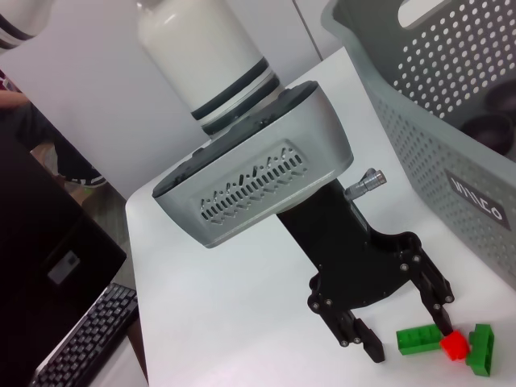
Query: Which lies at the greater depth: the block at x=452, y=345 or the keyboard at x=85, y=342?
Result: The keyboard.
Query: Check whether the width of the block at x=452, y=345 is under 0.03 metres. (yes/no)
Result: Yes.
Query: For the log: distance between the block at x=452, y=345 and the keyboard at x=85, y=342? Answer in metres.
Result: 0.691 metres.
